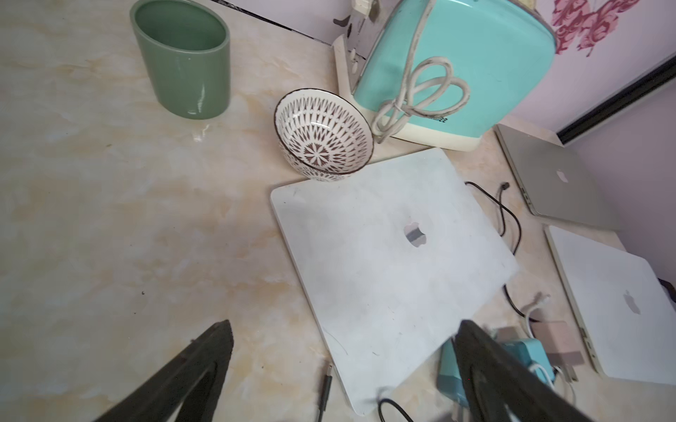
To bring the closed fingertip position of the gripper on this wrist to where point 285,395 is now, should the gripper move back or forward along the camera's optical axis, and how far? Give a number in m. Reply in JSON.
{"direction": "forward", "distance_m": 0.095}

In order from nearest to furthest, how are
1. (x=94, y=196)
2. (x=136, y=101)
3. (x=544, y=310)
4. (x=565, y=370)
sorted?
(x=94, y=196), (x=136, y=101), (x=565, y=370), (x=544, y=310)

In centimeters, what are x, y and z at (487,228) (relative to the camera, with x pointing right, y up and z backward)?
(22.3, -3.3, -35.4)

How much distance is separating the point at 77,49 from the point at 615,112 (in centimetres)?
106.9

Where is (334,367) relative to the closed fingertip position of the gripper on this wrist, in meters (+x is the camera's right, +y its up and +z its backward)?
(-0.004, -0.082, -0.110)

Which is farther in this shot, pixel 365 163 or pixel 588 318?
pixel 588 318

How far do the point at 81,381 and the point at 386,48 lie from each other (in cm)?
38.2

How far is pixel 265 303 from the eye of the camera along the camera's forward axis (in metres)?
0.214

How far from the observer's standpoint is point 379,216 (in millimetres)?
289

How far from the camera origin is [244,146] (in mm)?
279

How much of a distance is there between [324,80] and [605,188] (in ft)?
2.538

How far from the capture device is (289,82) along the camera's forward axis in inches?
14.09

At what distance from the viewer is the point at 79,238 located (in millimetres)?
188

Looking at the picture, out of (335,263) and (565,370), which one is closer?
(335,263)

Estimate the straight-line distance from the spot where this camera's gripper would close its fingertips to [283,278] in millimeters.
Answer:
144

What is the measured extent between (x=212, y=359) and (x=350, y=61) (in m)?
0.372

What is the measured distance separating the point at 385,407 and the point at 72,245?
0.288 meters

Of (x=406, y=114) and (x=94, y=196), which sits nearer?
(x=94, y=196)

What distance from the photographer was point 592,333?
13.42 inches

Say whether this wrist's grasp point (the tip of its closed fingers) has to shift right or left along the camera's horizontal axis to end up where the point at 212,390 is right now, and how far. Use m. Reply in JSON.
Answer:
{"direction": "left", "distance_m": 0.045}

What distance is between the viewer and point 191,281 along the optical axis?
0.662 feet

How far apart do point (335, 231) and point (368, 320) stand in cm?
8.9

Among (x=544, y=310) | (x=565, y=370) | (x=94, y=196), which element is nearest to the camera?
(x=94, y=196)

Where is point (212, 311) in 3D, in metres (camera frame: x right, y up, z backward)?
(-0.106, -0.084, -0.198)

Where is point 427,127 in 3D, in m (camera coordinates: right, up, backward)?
(0.137, 0.112, -0.366)

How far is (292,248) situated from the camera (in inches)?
9.19

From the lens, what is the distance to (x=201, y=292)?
20.1cm
